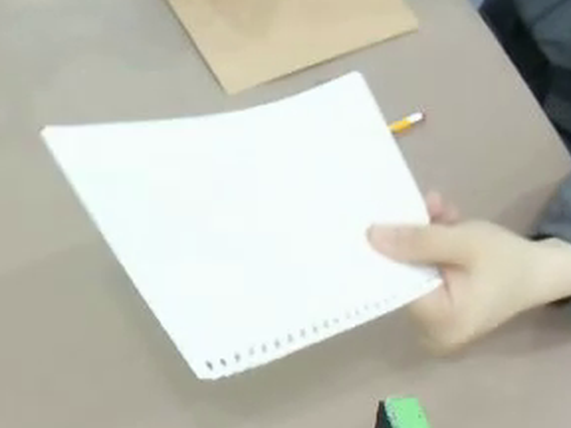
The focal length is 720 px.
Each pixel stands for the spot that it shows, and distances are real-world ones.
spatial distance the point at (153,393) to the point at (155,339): 4 centimetres
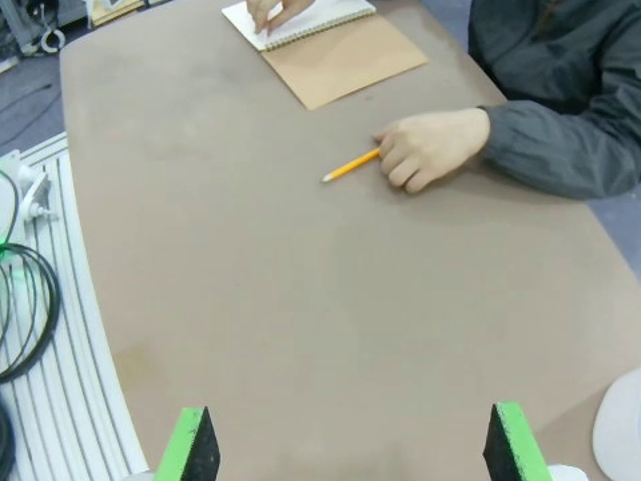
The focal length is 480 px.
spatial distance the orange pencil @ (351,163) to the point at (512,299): 24 centimetres
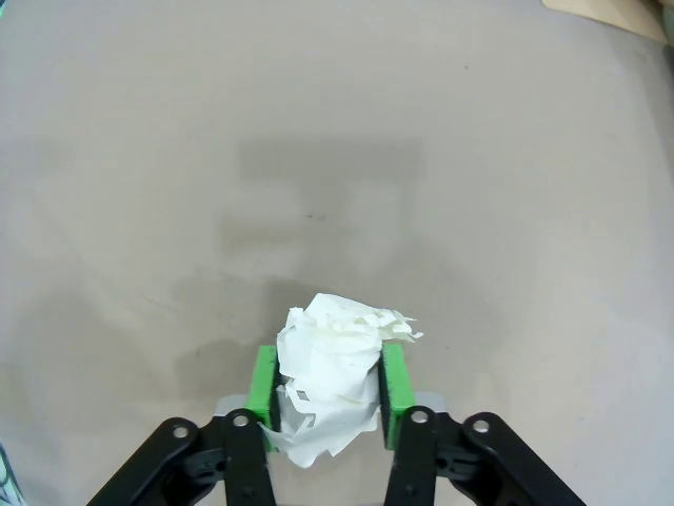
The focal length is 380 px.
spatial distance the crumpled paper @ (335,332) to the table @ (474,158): 10 centimetres
